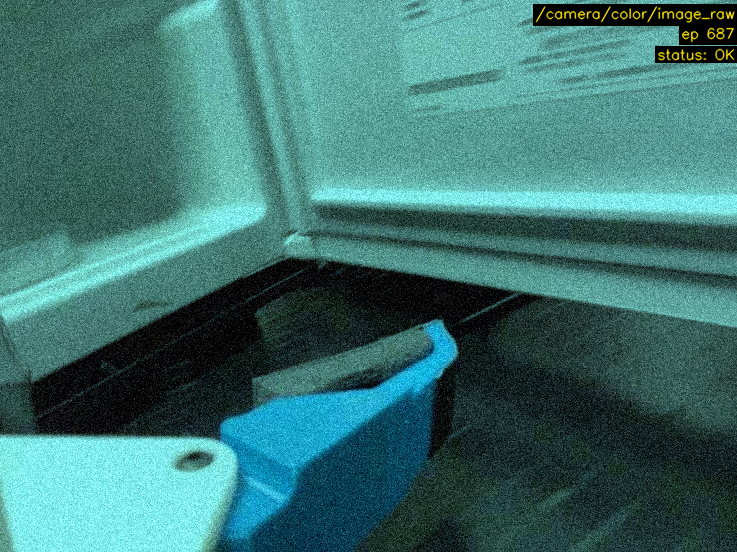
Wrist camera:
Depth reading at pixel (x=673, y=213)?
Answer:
16.2 centimetres
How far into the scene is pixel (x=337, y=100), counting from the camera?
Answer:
27.0 centimetres
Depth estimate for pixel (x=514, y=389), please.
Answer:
22.4 centimetres
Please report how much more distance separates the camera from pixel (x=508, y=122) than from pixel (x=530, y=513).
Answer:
3.8 centimetres
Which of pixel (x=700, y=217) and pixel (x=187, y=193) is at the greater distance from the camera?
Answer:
pixel (x=187, y=193)
